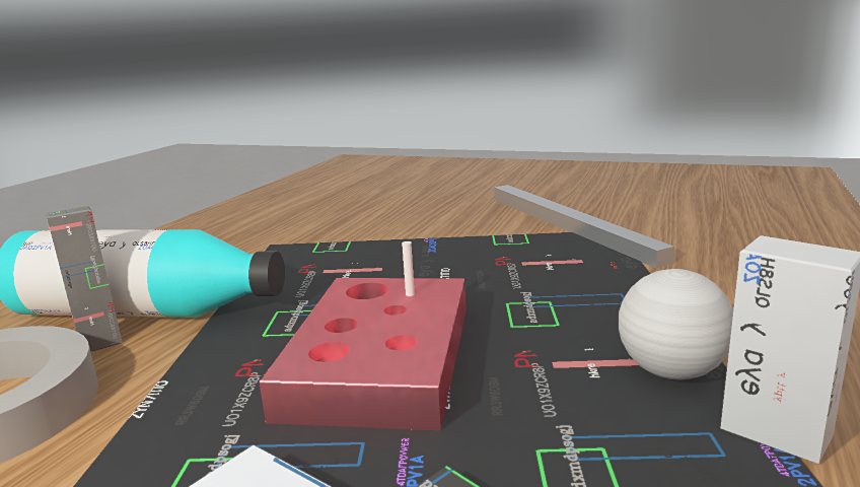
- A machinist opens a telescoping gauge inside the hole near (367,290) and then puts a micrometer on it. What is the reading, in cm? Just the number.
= 2.7
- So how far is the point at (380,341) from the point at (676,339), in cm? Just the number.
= 14.8
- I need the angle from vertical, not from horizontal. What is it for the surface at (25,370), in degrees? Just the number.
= 0
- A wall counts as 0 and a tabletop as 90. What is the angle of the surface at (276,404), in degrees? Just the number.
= 0
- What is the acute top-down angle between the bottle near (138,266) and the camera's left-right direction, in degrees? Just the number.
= 8
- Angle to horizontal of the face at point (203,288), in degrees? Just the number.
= 86
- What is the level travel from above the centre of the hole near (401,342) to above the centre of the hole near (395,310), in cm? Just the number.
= 4.2
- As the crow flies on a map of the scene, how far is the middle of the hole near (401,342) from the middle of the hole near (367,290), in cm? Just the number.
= 7.7
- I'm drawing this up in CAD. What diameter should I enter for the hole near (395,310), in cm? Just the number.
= 1.4
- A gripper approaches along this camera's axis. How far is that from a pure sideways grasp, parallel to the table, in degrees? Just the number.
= 19
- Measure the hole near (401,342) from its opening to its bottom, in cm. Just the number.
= 0.6
